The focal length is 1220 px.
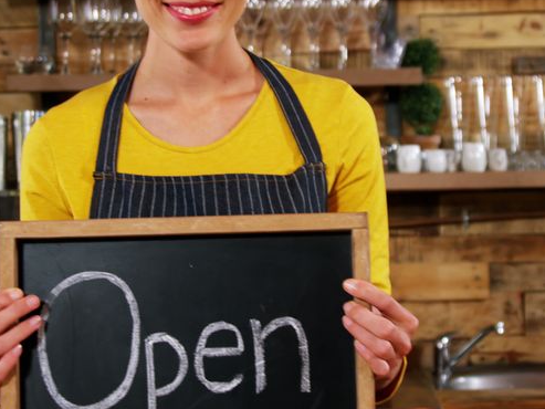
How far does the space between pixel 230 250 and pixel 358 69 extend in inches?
82.4

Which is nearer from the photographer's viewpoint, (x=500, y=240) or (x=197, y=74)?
(x=197, y=74)

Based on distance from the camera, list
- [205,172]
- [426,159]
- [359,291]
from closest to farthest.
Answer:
[359,291] < [205,172] < [426,159]

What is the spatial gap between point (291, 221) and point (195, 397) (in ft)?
0.73

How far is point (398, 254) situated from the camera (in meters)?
3.66

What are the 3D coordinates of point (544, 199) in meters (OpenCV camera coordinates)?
(0.81, -0.01, 3.64)

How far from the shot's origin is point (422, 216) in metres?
3.65

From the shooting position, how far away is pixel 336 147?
5.74 feet

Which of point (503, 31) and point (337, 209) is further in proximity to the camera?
point (503, 31)

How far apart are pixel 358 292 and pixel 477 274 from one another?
236 cm

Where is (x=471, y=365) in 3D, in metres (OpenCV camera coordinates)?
(0.59, 0.48, 3.63)

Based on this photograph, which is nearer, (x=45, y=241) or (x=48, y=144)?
(x=45, y=241)

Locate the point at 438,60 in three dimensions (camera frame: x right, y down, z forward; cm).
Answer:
(49, -43, 360)

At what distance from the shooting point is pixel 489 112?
3.57m

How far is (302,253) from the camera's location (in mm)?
1386

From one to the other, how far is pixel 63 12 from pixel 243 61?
6.17 ft

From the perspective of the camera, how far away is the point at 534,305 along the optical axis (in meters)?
3.65

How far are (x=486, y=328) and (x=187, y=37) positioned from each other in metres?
2.09

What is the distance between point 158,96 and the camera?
1744mm

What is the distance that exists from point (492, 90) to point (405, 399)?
1.11 metres

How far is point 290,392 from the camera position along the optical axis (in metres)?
1.37

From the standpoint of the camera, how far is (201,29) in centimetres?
162

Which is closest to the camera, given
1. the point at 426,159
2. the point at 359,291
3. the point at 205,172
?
the point at 359,291
